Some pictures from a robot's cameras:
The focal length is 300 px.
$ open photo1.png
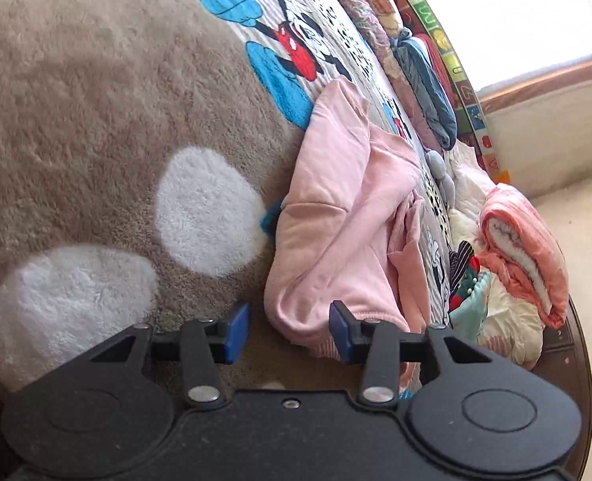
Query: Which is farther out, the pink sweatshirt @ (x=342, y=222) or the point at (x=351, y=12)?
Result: The point at (x=351, y=12)
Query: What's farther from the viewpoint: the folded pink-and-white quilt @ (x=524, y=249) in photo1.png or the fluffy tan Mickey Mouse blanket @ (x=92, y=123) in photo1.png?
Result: The folded pink-and-white quilt
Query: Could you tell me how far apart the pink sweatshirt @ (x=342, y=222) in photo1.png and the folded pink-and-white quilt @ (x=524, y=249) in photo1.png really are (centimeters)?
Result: About 105.3 cm
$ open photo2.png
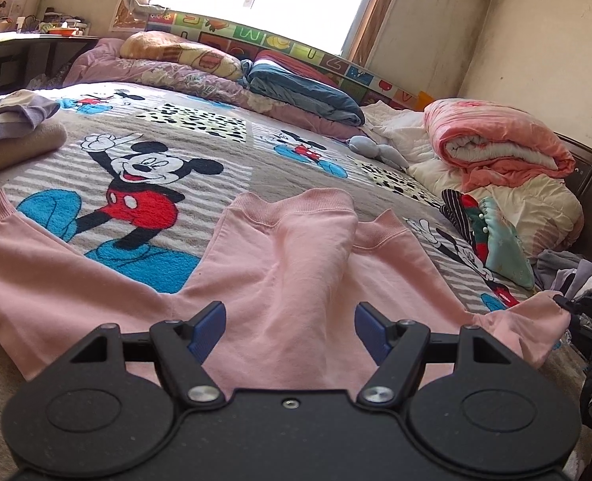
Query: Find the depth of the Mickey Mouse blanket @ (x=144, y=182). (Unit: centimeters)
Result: About 31.6 cm
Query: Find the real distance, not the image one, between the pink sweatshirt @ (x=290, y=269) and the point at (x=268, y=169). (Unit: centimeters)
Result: About 30.6 cm
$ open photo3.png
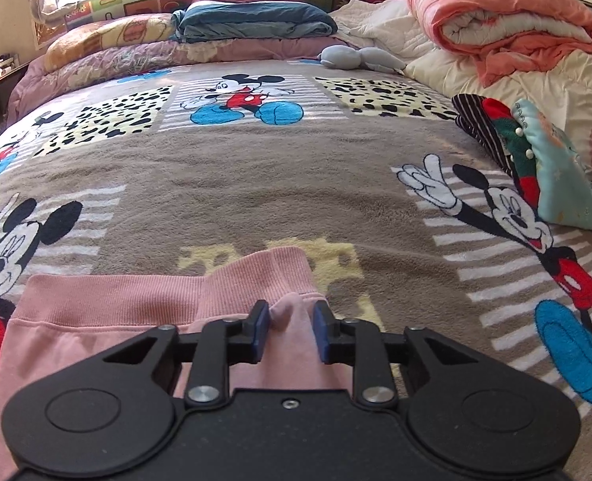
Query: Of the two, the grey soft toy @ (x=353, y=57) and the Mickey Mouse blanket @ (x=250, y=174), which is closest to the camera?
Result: The Mickey Mouse blanket
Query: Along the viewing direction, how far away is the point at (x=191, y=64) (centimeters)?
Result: About 79.5 cm
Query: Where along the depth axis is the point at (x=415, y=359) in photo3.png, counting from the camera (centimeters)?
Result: About 7.5 cm
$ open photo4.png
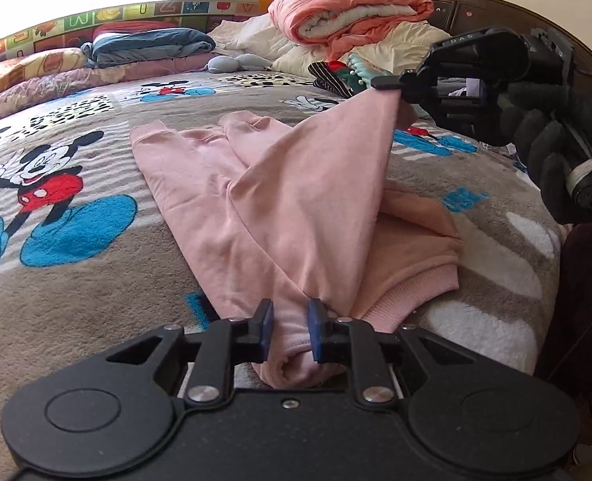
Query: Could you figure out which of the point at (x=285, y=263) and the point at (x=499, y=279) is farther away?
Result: The point at (x=499, y=279)
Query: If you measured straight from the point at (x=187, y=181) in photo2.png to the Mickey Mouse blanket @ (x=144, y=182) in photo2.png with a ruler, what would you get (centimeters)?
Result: About 5.7 cm
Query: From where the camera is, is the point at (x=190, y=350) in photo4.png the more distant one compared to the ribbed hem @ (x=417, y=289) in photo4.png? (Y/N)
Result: N
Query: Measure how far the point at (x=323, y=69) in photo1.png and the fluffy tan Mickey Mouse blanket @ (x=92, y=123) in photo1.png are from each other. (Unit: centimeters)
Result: About 34.0 cm
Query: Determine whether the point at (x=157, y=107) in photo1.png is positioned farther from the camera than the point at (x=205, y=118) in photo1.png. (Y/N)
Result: N
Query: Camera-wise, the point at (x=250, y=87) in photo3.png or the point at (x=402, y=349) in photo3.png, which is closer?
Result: The point at (x=402, y=349) in photo3.png
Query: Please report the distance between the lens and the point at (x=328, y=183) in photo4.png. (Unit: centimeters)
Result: About 18.7 cm
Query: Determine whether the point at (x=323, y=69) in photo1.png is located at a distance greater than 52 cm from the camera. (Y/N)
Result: N
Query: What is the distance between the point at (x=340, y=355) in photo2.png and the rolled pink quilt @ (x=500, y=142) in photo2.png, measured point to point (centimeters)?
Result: About 98.7 cm
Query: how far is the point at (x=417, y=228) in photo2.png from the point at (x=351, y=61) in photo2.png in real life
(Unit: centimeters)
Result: About 144.9 cm
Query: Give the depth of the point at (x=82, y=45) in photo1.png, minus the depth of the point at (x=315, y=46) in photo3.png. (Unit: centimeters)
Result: -76.2 cm
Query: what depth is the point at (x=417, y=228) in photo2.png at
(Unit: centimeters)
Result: About 53.7 cm
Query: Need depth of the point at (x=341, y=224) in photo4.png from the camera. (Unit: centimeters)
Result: About 17.2 cm
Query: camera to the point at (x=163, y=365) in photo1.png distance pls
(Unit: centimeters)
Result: About 10.2 cm
